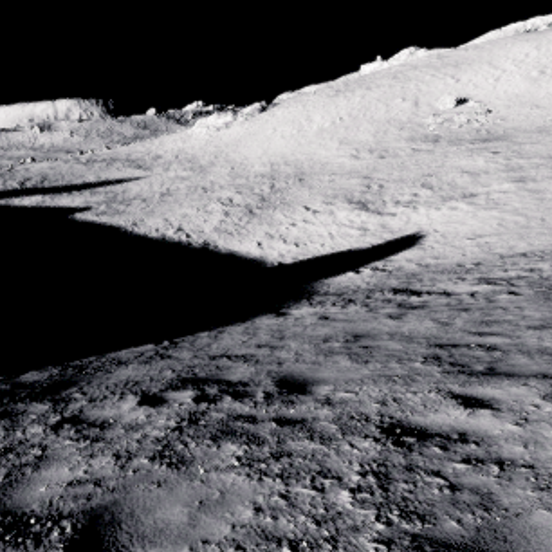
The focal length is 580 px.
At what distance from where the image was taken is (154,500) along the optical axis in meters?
4.44

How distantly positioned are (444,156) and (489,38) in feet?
144

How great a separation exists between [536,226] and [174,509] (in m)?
27.6

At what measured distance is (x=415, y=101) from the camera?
70.4m

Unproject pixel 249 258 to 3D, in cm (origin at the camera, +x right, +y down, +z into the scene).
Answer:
(-159, -83, 3507)

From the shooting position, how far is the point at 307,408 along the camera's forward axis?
6.55 m

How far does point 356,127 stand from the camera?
69343mm

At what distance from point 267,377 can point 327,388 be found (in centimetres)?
132

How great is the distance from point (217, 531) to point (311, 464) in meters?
1.29

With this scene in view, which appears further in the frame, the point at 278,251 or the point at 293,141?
the point at 293,141

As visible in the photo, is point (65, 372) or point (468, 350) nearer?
point (468, 350)

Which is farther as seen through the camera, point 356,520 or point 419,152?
point 419,152

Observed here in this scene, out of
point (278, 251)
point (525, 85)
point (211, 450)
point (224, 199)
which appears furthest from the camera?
point (525, 85)

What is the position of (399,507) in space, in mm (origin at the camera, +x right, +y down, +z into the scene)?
(891, 1675, 3979)

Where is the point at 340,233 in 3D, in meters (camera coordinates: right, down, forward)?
(4.02, -2.44, 37.37)

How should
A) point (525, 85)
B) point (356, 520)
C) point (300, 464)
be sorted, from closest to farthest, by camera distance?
1. point (356, 520)
2. point (300, 464)
3. point (525, 85)

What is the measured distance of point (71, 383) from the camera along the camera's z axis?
9488 millimetres

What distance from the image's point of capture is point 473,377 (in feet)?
22.8

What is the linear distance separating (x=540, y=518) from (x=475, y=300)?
1134 centimetres

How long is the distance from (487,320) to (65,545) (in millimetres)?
9318

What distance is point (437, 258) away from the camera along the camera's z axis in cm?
2696

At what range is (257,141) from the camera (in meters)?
77.5

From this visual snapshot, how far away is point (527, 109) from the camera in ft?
202
